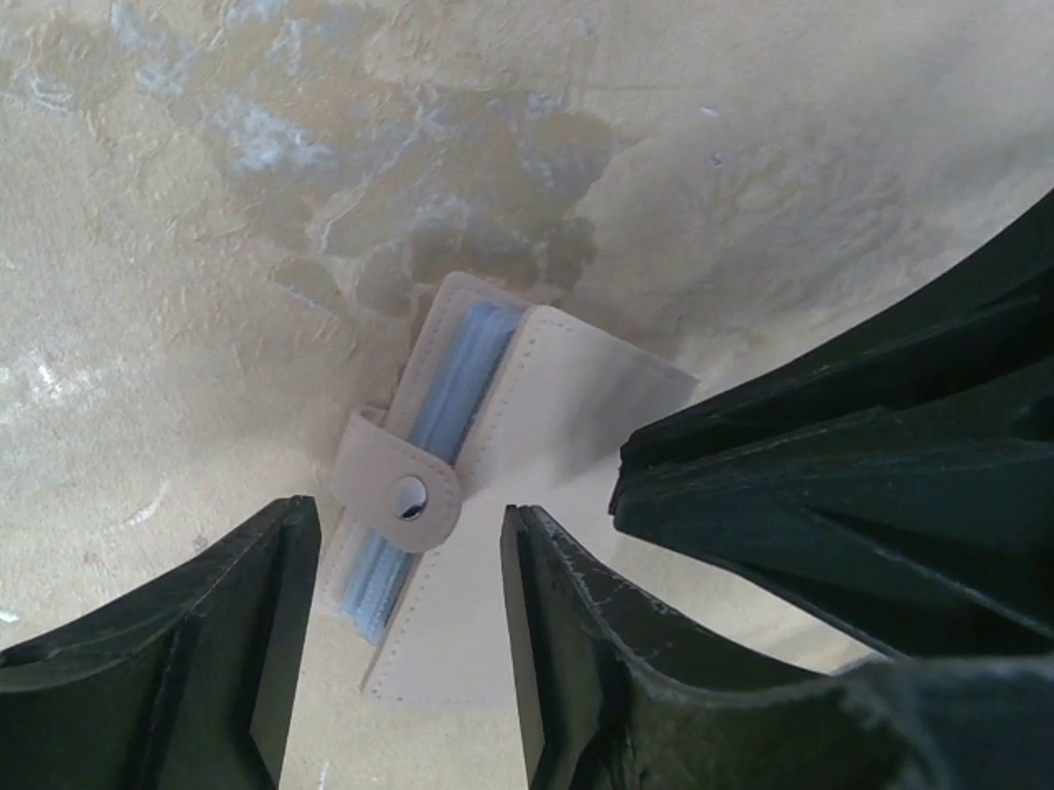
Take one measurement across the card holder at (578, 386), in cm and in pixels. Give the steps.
Actual size ~ 10.4 cm
Edge pixels: (375, 699), (565, 314)
Apparent size = sqrt((565 - 375)**2 + (699 - 314)**2) = 429 px
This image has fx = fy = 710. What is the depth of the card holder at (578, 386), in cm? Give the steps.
Distance = focal length * actual size / apparent size = 710 * 10.4 / 429 = 17.2 cm
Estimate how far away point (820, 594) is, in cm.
14.6
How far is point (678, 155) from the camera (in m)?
0.20
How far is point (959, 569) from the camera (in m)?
0.13
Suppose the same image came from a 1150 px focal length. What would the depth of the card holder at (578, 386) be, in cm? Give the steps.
Distance = focal length * actual size / apparent size = 1150 * 10.4 / 429 = 27.9 cm
